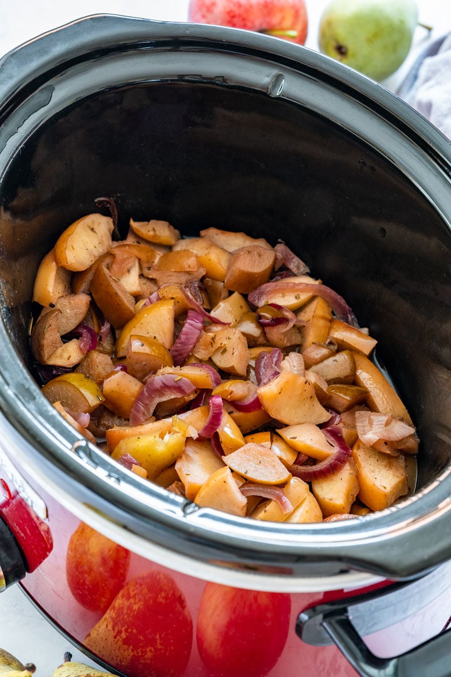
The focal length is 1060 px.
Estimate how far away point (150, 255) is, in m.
0.62
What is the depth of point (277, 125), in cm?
59.2
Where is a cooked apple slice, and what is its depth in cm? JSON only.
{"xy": [292, 400], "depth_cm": 55.4}
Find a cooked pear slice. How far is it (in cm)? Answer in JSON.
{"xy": [84, 242], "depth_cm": 58.9}
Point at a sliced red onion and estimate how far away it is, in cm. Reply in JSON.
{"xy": [308, 288], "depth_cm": 61.5}
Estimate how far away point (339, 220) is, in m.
0.61
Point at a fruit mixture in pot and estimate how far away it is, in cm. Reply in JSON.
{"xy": [218, 372], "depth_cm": 58.4}
